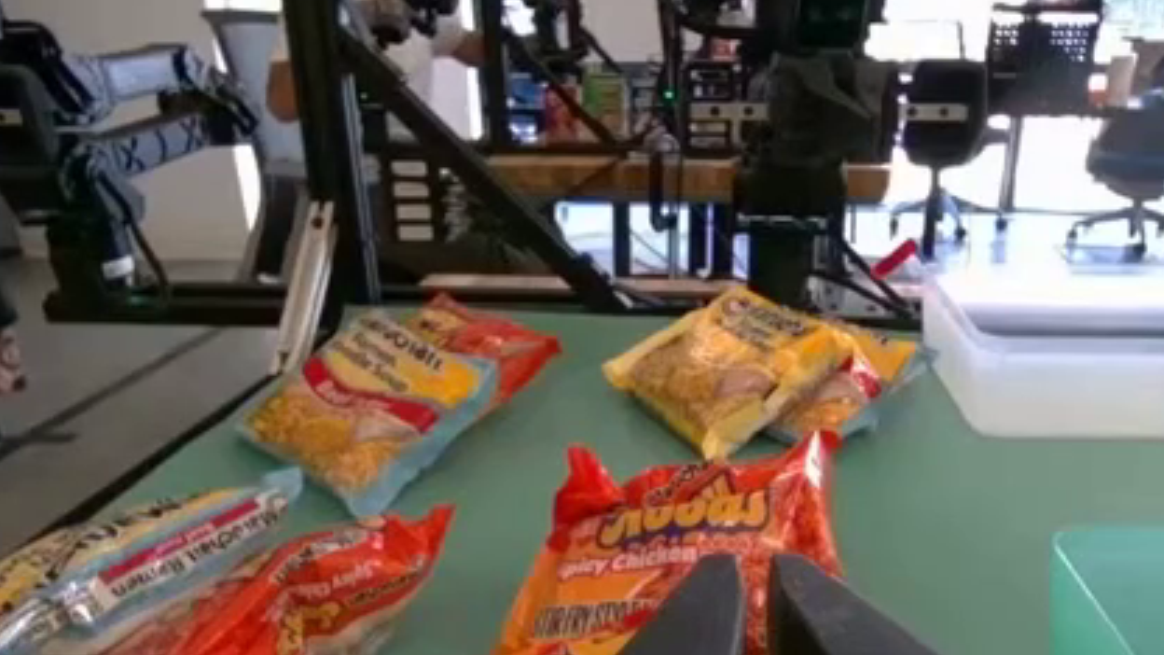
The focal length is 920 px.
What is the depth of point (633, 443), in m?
0.561
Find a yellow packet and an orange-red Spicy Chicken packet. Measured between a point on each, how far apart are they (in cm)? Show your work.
Yellow packet: at (751, 354), depth ≈ 57.3 cm
Orange-red Spicy Chicken packet: at (695, 510), depth ≈ 36.8 cm
Gap across the image ≈ 9.3 cm
Depth gap = 57.3 - 36.8 = 20.5 cm
Distance = √(gap across the image² + depth gap²) = √(9.3² + 20.5²) = 22.5 cm
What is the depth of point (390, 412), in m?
0.514
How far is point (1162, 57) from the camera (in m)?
4.404
